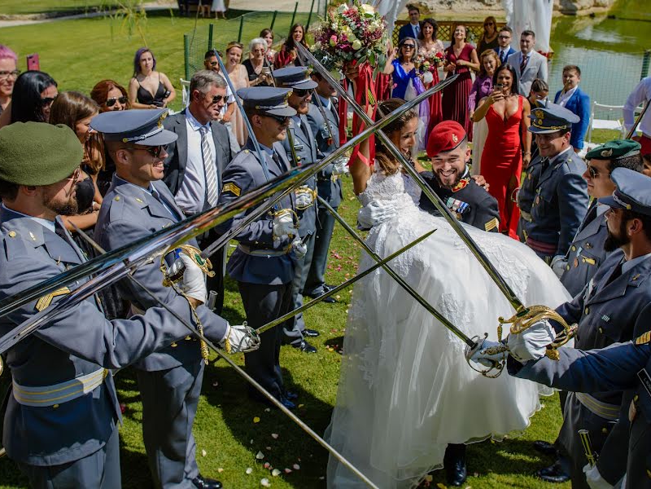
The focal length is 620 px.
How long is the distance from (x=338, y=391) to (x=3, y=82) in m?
4.04

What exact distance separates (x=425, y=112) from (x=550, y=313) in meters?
9.54

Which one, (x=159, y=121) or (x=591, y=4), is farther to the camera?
(x=591, y=4)

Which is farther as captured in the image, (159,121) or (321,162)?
(159,121)

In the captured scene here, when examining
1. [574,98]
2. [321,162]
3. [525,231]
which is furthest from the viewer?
[574,98]

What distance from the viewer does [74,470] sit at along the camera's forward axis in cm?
281

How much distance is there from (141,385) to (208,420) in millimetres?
1199

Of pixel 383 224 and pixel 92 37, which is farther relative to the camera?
pixel 92 37

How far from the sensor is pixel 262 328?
9.58ft

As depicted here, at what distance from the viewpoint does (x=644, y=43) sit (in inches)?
1021

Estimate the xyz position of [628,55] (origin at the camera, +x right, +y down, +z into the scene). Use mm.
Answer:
(10932, -6794, 21959)

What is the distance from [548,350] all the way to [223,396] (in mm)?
3037

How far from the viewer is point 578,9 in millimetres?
30666

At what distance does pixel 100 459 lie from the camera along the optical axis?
291 centimetres

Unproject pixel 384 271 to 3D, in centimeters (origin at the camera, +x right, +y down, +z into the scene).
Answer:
(36, 17, 373)

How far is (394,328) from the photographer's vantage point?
367 cm

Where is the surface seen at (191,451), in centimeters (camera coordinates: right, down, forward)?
(-83, 128, 384)

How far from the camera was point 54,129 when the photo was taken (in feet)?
8.80

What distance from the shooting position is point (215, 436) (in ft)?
14.4

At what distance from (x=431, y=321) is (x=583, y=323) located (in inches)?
32.1

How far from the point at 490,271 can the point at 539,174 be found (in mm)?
2943

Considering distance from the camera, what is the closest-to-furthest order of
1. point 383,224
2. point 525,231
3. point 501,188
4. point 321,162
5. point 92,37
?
point 321,162 → point 383,224 → point 525,231 → point 501,188 → point 92,37

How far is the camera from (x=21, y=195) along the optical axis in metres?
2.61
